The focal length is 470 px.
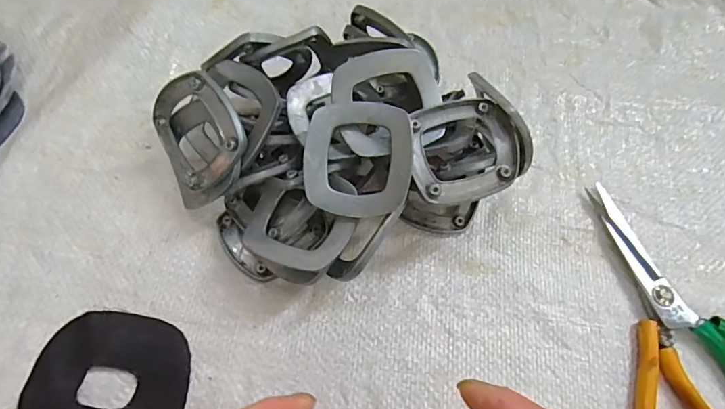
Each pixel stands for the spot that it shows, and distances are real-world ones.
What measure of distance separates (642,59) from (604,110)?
0.066m

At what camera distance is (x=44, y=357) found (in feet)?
0.820

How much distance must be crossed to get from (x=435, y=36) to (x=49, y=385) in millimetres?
339

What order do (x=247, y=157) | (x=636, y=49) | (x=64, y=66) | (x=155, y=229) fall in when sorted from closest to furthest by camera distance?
(x=247, y=157), (x=155, y=229), (x=64, y=66), (x=636, y=49)

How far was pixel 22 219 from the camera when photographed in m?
0.284

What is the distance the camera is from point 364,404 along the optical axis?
252 millimetres

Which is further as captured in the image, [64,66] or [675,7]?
[675,7]

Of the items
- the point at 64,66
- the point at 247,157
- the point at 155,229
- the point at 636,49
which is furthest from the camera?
the point at 636,49

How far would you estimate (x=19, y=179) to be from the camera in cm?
29.2

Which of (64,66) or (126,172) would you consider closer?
(126,172)

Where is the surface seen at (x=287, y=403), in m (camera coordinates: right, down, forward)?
(-0.032, 0.085, 0.198)

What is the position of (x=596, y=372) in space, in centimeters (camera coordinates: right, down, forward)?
(13.4, 9.6, 26.7)

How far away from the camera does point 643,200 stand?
313 mm

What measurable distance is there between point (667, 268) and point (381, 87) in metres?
0.221

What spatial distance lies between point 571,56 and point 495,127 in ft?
0.512

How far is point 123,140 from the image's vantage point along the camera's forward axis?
31.0 centimetres

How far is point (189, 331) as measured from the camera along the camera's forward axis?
0.858 ft

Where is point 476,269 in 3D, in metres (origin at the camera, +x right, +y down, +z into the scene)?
(0.070, 0.040, 0.288)

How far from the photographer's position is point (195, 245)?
283 mm

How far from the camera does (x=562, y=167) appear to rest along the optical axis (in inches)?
12.60

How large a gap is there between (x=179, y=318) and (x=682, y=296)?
0.300 meters

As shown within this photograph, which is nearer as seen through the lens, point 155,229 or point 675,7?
point 155,229

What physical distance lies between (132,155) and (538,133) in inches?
10.97
